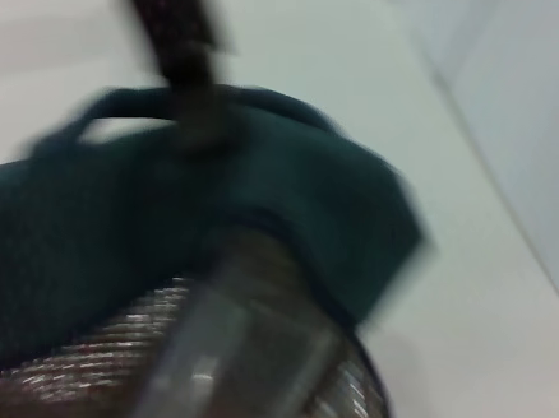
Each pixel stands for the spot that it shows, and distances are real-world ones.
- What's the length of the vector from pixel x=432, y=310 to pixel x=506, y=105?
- Approx. 18.7 cm
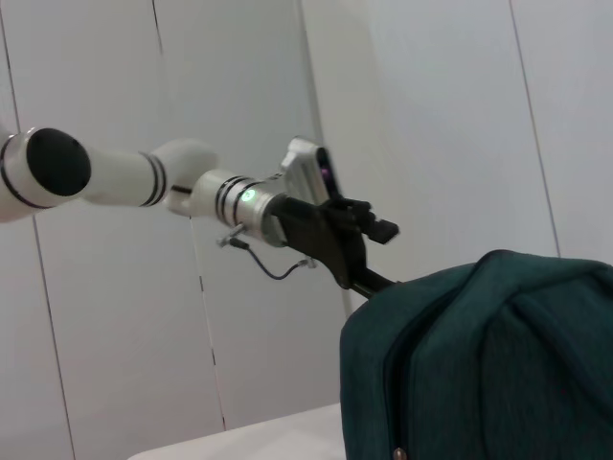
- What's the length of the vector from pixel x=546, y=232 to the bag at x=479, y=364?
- Approx. 50.8 cm
